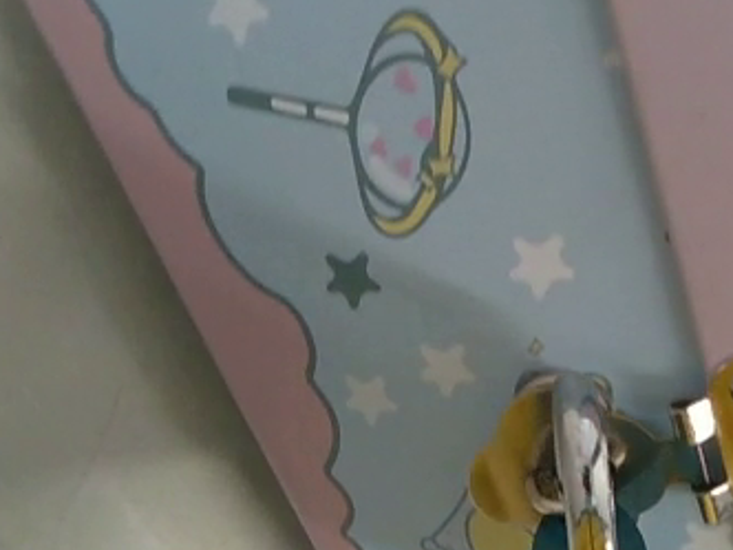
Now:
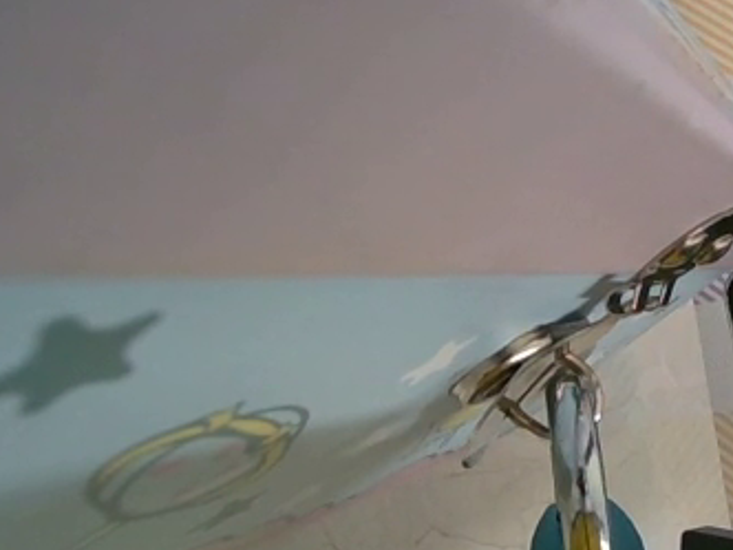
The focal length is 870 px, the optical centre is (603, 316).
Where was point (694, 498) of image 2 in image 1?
out of view
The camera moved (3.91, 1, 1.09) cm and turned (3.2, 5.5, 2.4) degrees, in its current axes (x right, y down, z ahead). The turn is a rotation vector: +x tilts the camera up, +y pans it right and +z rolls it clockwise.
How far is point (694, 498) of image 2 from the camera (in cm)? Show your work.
In image 1: out of view, so can't triangulate
Depth by eye ≈ 53.0 cm
